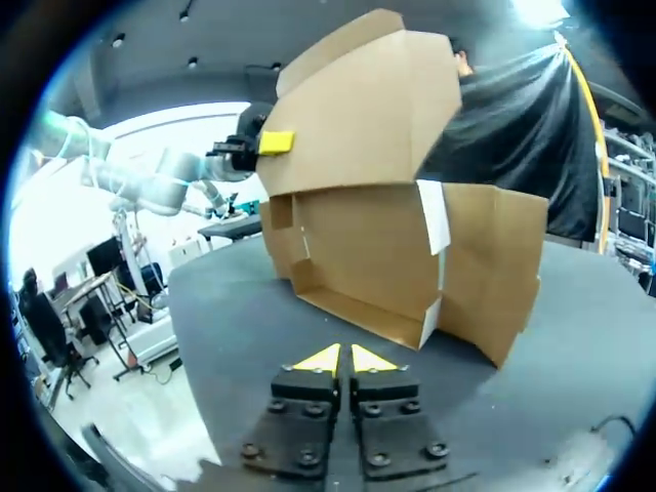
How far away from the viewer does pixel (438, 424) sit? ~0.100 m.
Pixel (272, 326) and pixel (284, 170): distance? ~0.176 m.
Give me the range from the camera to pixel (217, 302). ~0.302 m.
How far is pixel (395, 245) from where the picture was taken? ~0.192 m.
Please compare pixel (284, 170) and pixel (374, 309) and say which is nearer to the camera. Pixel (284, 170).
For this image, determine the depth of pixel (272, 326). ~0.234 m.
